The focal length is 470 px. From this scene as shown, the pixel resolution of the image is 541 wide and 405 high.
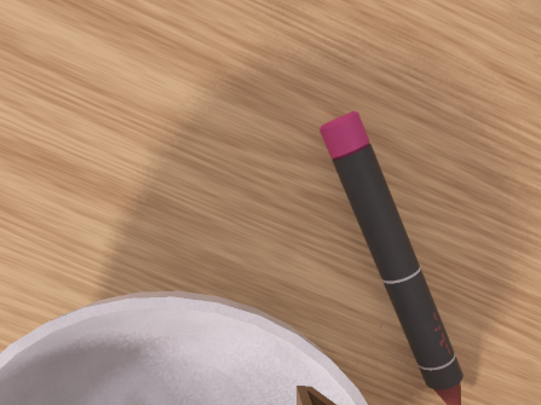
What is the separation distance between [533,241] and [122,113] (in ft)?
0.510

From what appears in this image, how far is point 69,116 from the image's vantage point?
16.2cm

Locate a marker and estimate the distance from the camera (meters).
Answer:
[393, 255], 0.163 meters

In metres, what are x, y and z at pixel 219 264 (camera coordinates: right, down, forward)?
(-0.019, 0.023, 0.173)

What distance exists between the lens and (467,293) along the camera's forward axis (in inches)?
7.15

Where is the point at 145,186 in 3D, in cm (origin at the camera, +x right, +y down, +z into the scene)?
(-4.5, -0.5, 16.7)

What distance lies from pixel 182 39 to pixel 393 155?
0.083 meters

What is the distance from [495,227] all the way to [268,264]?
0.084 meters

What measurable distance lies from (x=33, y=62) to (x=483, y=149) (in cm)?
15.9

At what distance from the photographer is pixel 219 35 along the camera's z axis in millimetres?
163

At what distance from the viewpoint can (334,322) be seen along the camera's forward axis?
17.9cm

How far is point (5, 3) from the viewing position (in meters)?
0.156

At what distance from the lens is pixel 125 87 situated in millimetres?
162

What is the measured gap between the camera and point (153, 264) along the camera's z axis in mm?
171

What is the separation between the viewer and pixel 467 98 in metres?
0.172
